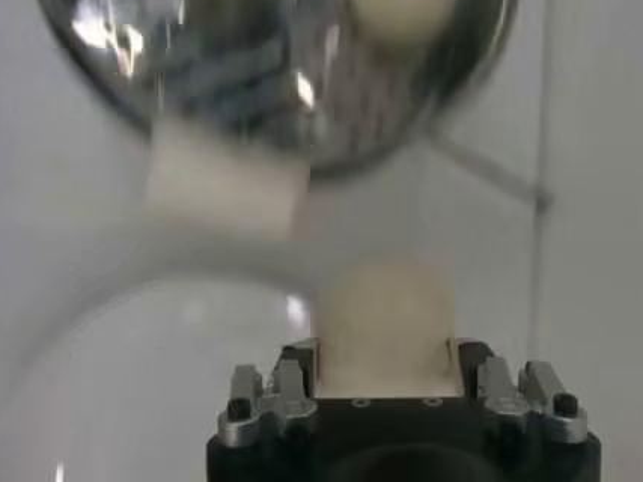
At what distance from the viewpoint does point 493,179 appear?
1.772 feet

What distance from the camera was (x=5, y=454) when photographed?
0.39 m

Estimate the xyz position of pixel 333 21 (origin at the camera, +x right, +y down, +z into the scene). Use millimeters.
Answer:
(9, -154, 349)

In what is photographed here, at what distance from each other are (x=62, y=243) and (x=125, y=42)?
0.20 metres

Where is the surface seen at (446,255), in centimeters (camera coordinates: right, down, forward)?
(13.3, 1.5, 51.9)

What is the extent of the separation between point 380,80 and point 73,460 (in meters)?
0.38

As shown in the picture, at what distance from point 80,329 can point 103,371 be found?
4.2 centimetres

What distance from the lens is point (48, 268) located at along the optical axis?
16.73 inches

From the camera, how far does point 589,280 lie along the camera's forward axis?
480mm

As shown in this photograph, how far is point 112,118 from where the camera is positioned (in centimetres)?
44.6

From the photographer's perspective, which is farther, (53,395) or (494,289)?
(494,289)

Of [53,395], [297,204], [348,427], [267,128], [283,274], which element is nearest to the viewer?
[348,427]

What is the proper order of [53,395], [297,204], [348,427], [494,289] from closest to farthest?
[348,427] → [297,204] → [53,395] → [494,289]

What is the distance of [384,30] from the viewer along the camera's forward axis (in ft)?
1.10

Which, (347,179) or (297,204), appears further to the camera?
(347,179)

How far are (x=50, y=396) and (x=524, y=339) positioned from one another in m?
0.46

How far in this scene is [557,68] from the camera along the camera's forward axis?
1.849 feet

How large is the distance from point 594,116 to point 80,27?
0.48 meters

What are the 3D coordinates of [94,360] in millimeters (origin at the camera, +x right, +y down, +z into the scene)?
(-183, 97, 416)

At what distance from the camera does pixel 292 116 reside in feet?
1.10

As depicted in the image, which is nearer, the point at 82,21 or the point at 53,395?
the point at 82,21

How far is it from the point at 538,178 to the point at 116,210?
1.458ft

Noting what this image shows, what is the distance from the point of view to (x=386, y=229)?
1.652 feet
